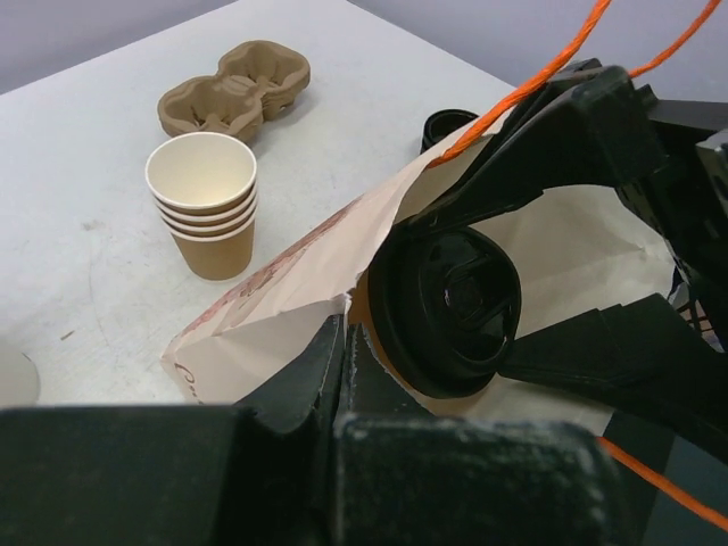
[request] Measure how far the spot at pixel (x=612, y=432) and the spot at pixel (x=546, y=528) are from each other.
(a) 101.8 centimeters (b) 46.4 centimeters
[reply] b
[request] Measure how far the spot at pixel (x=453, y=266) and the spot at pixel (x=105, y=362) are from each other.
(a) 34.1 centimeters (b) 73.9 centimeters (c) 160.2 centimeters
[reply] a
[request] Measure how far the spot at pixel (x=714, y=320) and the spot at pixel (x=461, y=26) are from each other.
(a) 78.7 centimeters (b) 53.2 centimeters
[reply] a
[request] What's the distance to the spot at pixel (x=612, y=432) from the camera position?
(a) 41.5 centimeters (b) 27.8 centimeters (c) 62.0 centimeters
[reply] a
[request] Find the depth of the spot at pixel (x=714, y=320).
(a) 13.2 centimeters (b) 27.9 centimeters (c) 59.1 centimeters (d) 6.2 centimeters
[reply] a
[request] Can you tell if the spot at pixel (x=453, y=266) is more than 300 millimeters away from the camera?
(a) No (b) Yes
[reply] a
